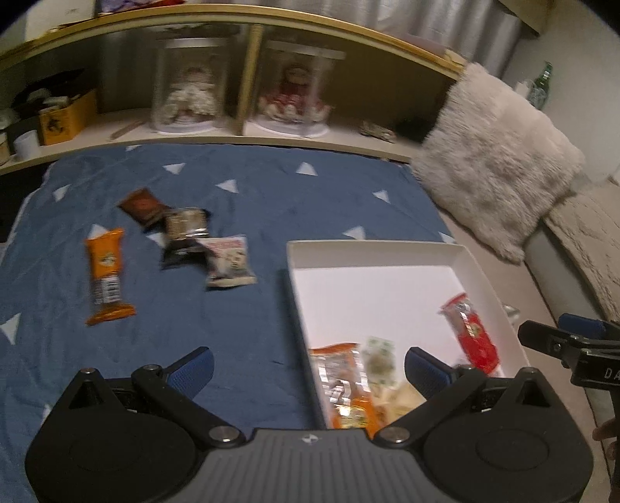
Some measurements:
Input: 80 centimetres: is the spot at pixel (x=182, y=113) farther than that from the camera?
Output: no
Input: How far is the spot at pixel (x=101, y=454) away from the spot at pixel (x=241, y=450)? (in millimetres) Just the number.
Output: 32
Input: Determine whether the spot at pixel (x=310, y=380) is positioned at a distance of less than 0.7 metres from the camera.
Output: yes
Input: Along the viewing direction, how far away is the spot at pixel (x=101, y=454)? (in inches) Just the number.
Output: 1.7
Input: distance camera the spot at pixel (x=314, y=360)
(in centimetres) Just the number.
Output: 30.3
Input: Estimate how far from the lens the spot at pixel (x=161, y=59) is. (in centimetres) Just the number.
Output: 37.9
